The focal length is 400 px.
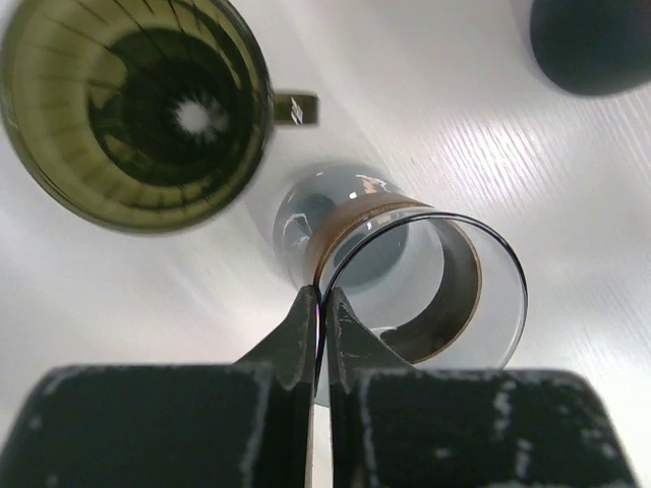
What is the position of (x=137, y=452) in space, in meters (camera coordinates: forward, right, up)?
(0.030, -0.015, -0.016)

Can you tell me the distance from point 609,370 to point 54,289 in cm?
39.6

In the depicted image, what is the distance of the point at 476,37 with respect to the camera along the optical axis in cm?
23.1

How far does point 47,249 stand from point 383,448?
28.4 centimetres

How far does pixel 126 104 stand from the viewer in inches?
7.90

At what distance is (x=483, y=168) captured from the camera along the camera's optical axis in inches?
9.87

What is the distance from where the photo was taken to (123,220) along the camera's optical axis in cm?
17.0

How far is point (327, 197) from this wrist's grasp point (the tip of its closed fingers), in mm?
112

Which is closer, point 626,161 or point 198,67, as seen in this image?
point 198,67

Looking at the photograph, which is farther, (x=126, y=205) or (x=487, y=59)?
(x=487, y=59)

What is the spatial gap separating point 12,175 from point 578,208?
0.36 metres

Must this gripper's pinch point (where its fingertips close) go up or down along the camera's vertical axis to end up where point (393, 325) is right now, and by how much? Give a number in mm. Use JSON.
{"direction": "down", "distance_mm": 20}

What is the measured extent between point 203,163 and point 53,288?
5.19 inches

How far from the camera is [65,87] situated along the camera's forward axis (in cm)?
17.2

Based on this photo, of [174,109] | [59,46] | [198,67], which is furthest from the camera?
[174,109]

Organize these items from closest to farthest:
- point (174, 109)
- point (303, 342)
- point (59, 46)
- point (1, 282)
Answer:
point (303, 342) → point (59, 46) → point (174, 109) → point (1, 282)

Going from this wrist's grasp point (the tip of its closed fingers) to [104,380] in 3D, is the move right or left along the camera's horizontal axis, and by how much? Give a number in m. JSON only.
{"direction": "left", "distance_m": 0.018}

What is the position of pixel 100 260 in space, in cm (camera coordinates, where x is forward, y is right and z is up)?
(25.2, -14.6, -0.9)

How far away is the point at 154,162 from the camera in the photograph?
21.1cm

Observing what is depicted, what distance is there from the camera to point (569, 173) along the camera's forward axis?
25.4cm

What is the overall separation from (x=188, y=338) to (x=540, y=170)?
257 millimetres

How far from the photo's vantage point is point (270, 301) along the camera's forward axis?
0.27m

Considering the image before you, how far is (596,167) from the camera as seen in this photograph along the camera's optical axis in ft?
0.83

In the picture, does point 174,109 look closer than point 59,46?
No

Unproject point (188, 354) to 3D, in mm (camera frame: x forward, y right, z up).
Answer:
(272, -96, -74)

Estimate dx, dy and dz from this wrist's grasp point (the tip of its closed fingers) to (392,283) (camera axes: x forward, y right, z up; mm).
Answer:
(70, 37, -2)

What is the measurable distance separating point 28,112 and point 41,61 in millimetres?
21
